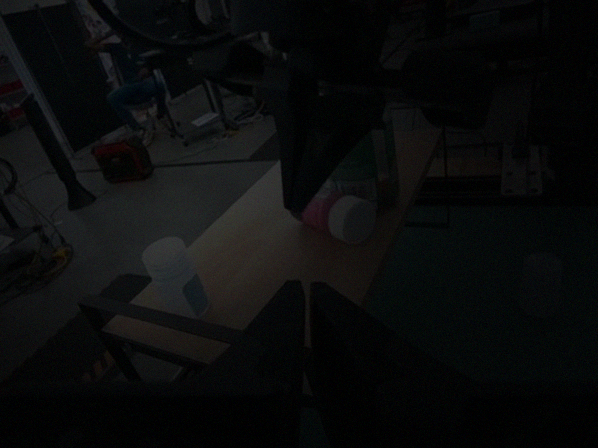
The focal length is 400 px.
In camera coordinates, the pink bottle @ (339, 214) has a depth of 0.32 m.
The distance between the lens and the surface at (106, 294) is 2.16 m.
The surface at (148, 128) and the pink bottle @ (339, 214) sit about 4.50 m from each other.
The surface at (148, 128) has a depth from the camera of 4.35 m.
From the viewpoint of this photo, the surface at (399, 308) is 0.48 m away.
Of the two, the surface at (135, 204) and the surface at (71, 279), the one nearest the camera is the surface at (71, 279).
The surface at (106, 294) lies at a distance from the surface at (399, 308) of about 2.08 m.
